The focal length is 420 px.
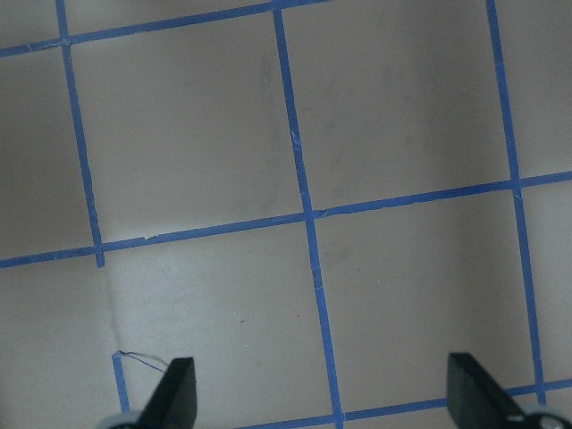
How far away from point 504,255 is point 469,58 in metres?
0.227

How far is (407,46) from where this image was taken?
0.468 metres

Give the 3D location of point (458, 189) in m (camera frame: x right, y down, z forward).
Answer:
(0.194, -0.028, 0.475)

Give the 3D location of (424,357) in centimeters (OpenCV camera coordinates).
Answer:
(16.0, 16.6, 48.4)

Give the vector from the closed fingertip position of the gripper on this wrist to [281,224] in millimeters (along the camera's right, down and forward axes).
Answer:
(-20, -46, 319)

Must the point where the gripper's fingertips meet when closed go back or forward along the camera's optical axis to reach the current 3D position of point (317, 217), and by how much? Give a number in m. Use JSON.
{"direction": "forward", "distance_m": 0.319}

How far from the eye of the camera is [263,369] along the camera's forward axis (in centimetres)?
48.7

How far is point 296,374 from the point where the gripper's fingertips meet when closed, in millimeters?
352

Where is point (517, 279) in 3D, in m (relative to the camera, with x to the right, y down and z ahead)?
(0.266, 0.075, 0.479)

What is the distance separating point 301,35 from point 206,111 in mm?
138

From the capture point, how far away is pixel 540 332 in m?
0.481

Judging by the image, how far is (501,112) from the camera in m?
0.471

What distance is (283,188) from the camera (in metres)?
0.477

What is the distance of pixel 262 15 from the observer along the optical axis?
46.8 cm

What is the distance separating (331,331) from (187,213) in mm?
216

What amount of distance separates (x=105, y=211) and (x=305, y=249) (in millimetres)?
235

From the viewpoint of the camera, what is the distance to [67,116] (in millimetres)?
476

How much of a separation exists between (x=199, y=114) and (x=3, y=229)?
0.266m

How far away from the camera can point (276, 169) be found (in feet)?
1.563

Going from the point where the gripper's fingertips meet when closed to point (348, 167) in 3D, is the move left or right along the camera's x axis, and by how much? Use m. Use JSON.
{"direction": "right", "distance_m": 0.057}

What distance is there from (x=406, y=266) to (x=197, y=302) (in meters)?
0.245

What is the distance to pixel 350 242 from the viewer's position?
0.479m
